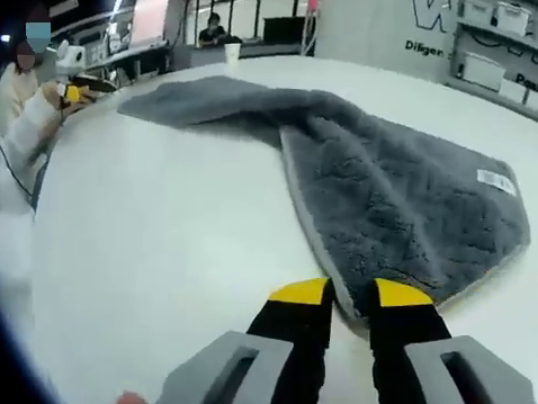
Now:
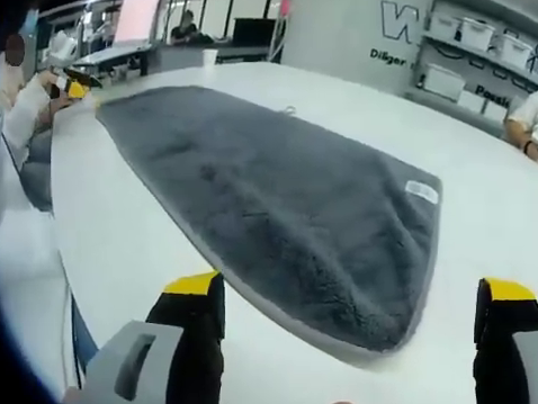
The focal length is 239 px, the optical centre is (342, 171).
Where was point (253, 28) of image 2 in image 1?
[283, 27]
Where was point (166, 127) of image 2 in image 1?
[166, 118]
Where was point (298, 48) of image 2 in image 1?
[331, 44]
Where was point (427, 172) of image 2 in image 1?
[496, 161]
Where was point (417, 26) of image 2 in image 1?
[450, 14]
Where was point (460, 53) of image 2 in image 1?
[498, 40]
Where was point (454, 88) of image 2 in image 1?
[494, 77]
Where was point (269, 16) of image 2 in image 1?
[298, 14]
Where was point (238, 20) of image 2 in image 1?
[266, 20]
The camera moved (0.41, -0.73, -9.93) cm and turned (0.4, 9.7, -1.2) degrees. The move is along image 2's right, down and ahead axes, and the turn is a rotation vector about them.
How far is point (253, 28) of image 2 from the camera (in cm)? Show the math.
In image 1: (283, 27)
Lens distortion: too large to triangulate
Depth: about 333.9 cm
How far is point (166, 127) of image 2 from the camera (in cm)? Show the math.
In image 1: (166, 118)
Lens distortion: too large to triangulate
Depth: about 33.4 cm
